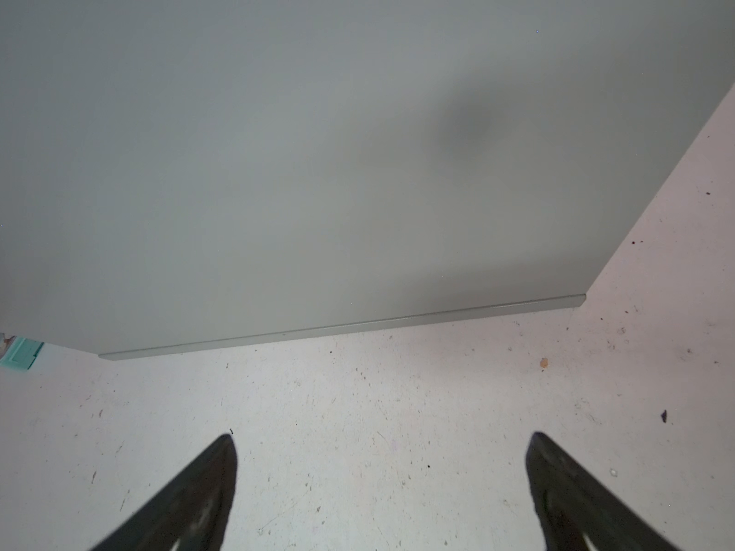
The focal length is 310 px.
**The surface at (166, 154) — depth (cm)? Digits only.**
12.2

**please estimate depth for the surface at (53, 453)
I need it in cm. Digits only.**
37.5

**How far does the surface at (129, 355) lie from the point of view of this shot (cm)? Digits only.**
38.5

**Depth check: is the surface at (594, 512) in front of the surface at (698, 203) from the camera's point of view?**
Yep

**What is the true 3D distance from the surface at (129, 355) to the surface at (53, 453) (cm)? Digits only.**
13.3

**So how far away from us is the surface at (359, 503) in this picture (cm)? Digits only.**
25.0

